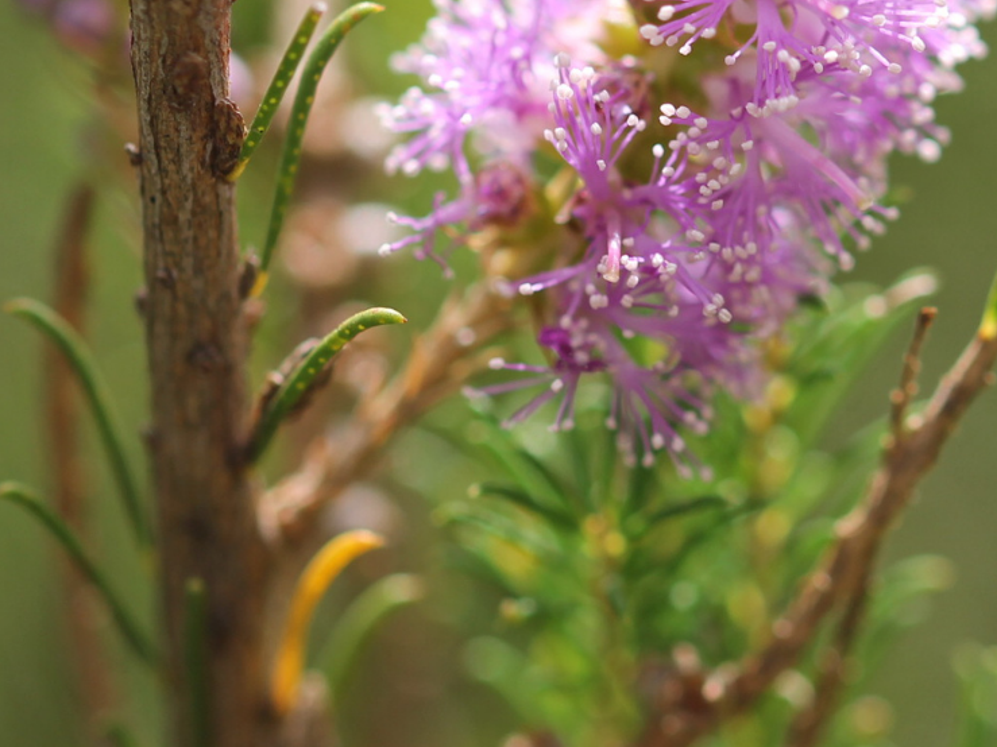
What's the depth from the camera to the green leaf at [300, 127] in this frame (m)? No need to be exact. about 0.10 m
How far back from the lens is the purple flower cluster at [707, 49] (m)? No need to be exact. about 0.10 m
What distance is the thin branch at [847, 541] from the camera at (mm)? about 106 mm
